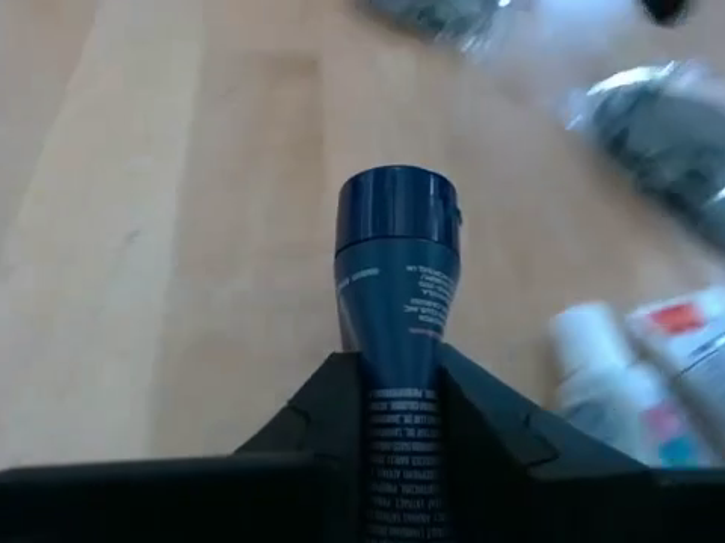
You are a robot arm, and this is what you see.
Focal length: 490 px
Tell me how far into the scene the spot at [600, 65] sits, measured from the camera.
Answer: Its depth is about 24.1cm.
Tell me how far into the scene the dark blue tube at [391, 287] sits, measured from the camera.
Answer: Its depth is about 9.4cm.
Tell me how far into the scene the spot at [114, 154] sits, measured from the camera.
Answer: Its depth is about 16.1cm.
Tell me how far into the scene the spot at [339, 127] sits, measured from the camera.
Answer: Its depth is about 18.6cm.
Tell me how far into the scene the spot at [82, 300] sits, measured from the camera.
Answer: Its depth is about 12.9cm.
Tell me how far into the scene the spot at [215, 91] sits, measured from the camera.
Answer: Its depth is about 18.8cm.
